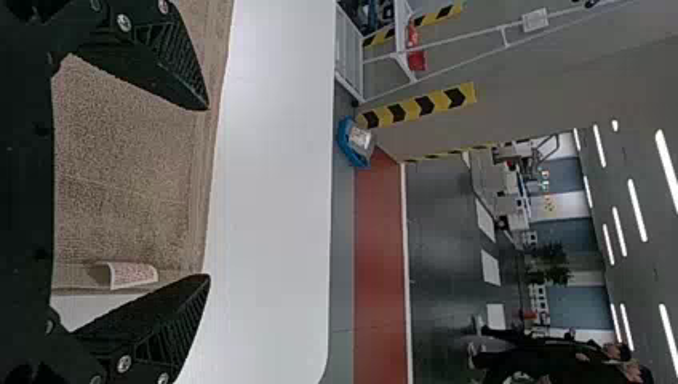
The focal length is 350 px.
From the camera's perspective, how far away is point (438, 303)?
11.494 feet

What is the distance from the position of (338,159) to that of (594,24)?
1521 millimetres

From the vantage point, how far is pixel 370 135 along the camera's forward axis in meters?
2.216

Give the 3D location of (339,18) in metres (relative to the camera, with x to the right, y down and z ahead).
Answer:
(-0.029, -1.111, 2.232)

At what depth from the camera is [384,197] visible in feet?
8.859

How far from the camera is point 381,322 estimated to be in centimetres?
235.1

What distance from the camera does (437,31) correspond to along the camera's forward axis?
88.98 inches

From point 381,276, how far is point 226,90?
225.9 cm

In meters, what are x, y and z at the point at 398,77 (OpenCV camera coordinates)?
(0.354, -0.730, 2.241)

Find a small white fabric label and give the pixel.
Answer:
(131, 274)

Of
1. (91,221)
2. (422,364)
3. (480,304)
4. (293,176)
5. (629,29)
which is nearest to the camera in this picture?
(91,221)

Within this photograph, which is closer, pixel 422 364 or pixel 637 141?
pixel 422 364

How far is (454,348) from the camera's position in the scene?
12.442 ft

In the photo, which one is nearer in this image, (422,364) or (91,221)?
(91,221)

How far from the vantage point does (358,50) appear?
242.4cm

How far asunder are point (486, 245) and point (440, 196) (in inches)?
118.30

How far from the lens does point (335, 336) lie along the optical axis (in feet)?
6.060

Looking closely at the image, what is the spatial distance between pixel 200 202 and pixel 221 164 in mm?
57
